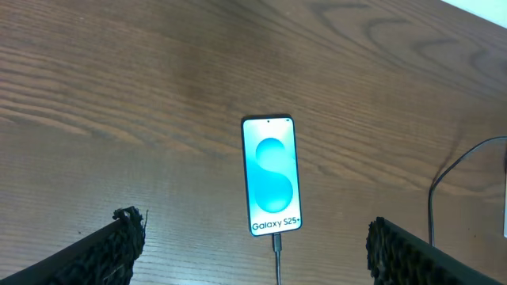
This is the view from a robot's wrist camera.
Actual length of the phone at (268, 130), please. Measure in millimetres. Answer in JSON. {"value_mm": 162}
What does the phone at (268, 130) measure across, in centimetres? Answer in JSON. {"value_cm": 7.6}
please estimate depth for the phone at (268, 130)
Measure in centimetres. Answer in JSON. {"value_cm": 35.5}
